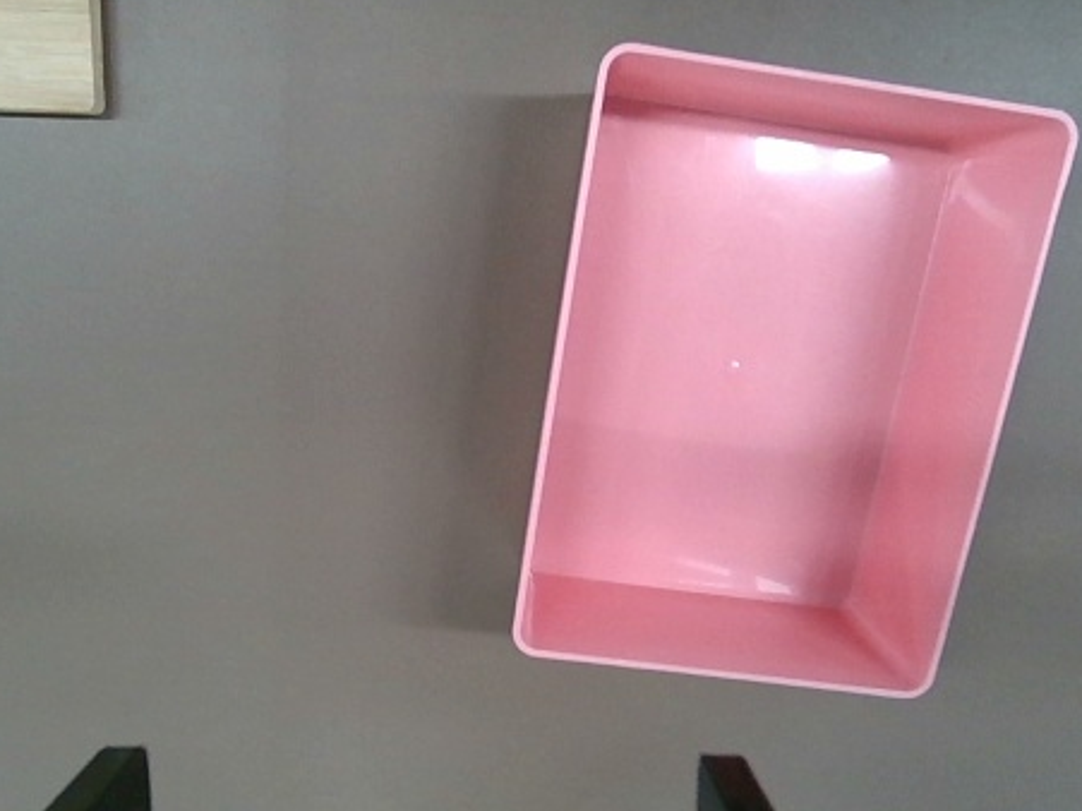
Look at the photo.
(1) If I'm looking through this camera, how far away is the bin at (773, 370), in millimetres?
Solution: around 579 mm
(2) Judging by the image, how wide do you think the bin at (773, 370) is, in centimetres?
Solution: around 25.0 cm
